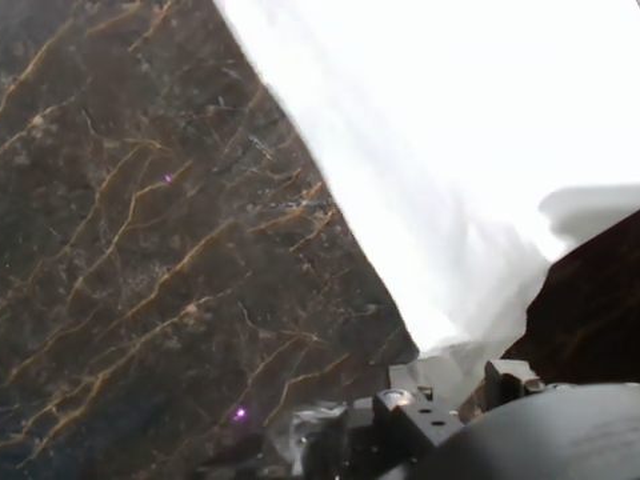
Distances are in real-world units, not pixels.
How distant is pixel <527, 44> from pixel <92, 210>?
~0.267 metres
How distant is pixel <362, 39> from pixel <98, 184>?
~0.181 metres
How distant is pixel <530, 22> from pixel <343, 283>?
~0.169 metres
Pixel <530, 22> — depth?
Approximately 0.294 metres.
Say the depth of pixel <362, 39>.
Somewhere near 0.321 metres.
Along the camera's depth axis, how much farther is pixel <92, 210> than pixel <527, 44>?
0.082 metres more distance.
